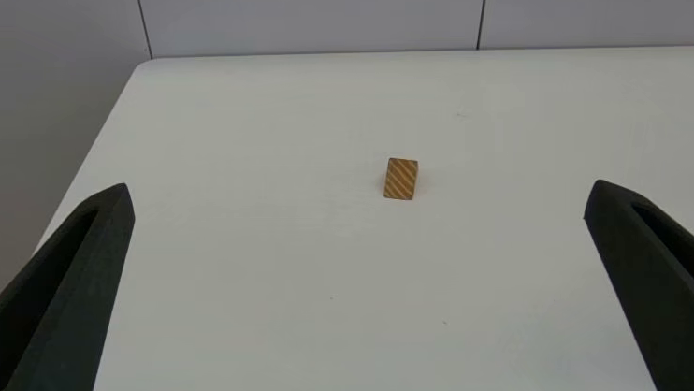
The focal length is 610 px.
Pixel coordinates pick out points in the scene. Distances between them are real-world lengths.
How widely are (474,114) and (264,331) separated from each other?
13.42 inches

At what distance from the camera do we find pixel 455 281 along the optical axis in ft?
1.46

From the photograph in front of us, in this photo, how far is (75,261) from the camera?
93mm

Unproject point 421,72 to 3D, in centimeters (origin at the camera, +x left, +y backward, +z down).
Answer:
(-8.4, -70.3, -14.0)

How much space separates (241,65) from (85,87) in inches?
8.74

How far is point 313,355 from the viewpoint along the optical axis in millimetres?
390

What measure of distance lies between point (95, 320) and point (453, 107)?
0.58 m

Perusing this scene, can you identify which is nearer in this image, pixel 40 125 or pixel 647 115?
pixel 647 115

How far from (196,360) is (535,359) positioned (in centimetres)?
22.0

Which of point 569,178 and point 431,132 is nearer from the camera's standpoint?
point 569,178

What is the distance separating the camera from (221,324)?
1.342ft

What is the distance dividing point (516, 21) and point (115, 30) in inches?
18.99

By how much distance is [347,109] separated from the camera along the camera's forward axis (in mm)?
637

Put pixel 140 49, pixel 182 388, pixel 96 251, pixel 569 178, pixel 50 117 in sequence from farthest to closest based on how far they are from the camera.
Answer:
pixel 50 117 > pixel 140 49 > pixel 569 178 > pixel 182 388 > pixel 96 251

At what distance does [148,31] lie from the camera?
0.73 metres

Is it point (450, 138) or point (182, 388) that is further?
point (450, 138)

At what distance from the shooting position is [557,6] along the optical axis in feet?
2.39

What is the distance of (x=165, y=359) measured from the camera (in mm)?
385

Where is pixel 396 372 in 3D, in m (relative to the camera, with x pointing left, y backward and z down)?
(-0.031, -0.380, 0.113)

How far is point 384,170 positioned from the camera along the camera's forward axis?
552mm

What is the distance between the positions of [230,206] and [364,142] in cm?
15.1

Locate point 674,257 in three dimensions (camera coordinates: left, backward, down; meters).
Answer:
(-0.053, -0.099, 0.010)

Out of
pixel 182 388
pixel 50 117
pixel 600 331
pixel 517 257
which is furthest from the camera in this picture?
pixel 50 117
